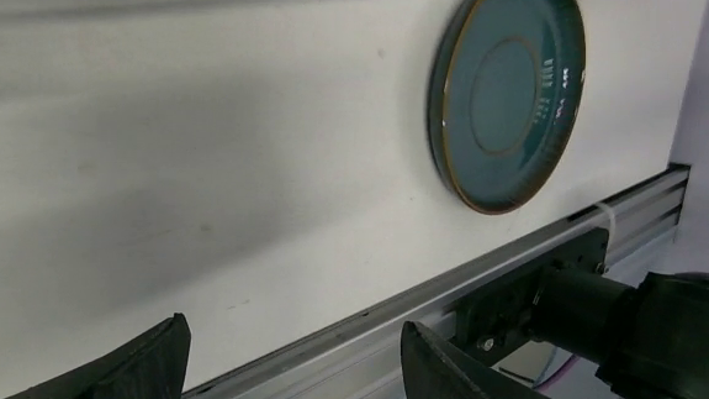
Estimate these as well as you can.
Operator: What is the forward (approach-axis) distance from the jaw tips to the teal plate at pixel (509, 63)? A rough figure will do. Tell me briefly.
Robot: About 196 mm, forward only.
Operator: Does the end effector have to travel left to line up with the teal plate at pixel (509, 63)? Reply YES or NO.
Robot: NO
